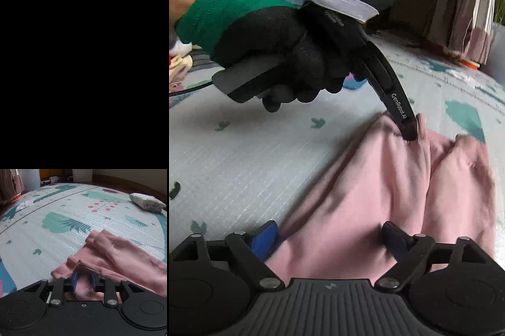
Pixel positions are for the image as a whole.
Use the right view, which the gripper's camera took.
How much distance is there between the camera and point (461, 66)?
796 mm

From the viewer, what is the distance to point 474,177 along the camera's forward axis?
208 mm

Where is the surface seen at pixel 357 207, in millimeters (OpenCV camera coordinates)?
(16, 30, 153)

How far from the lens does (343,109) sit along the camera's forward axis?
0.30 metres

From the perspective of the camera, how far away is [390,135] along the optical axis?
22.0 centimetres

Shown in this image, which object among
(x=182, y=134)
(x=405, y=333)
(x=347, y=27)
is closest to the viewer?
(x=405, y=333)

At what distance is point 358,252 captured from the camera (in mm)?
129

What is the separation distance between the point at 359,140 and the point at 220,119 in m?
0.20

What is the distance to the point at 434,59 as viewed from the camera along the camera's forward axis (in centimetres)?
72.8

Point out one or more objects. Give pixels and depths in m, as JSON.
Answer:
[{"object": "garment", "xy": [386, 183], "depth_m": 0.180}]

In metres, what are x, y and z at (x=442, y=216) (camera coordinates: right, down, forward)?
(0.093, 0.041, 0.157)

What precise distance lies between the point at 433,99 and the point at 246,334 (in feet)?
1.53

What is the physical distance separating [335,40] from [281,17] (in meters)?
0.04

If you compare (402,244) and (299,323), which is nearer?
(299,323)

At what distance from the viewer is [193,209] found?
159mm

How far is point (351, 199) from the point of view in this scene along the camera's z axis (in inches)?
6.14

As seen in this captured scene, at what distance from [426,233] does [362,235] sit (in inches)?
2.24

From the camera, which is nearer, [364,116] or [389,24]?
[364,116]
